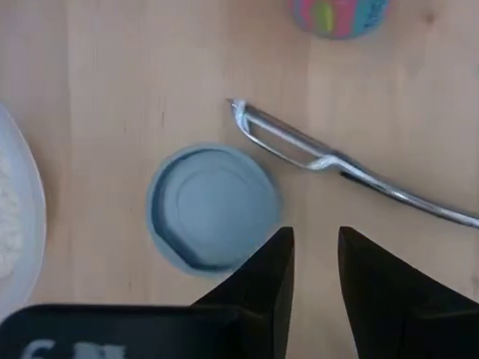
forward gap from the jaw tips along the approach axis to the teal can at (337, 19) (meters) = 0.071
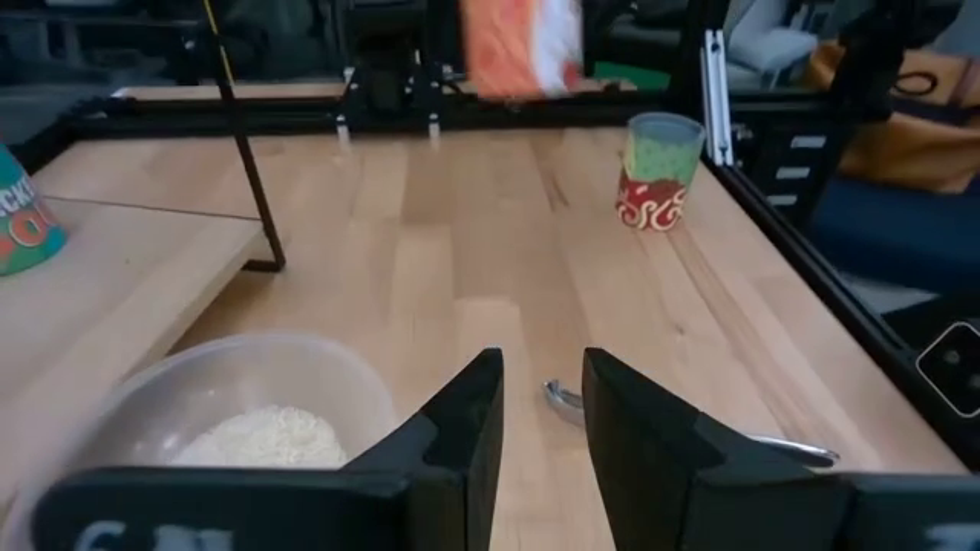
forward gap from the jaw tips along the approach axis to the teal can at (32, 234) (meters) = 0.211
